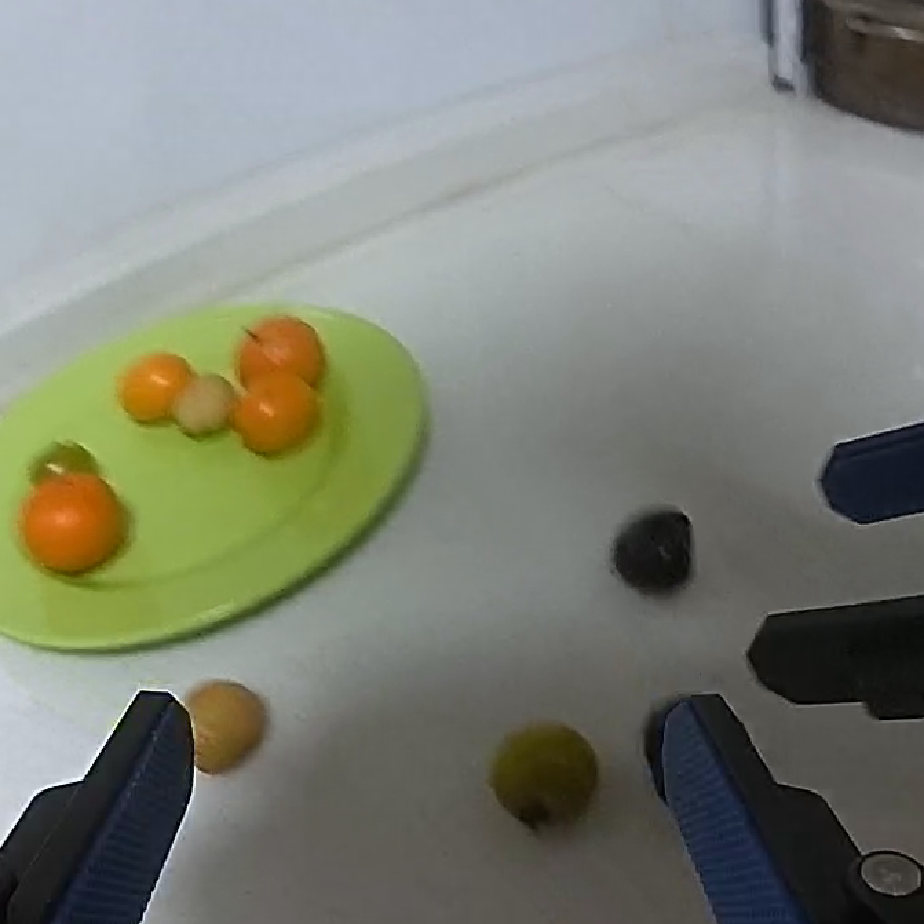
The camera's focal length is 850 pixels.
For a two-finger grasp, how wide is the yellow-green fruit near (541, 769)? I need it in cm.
My estimate is 2.7 cm.
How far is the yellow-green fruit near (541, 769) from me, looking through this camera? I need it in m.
The camera is 0.203 m from the yellow-green fruit near (541, 769).
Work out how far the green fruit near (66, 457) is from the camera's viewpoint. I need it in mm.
Approximately 337 mm.
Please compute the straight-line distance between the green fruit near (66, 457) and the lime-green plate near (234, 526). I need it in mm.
Just about 86 mm.
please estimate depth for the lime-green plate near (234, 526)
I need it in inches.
It's about 12.6 in away.
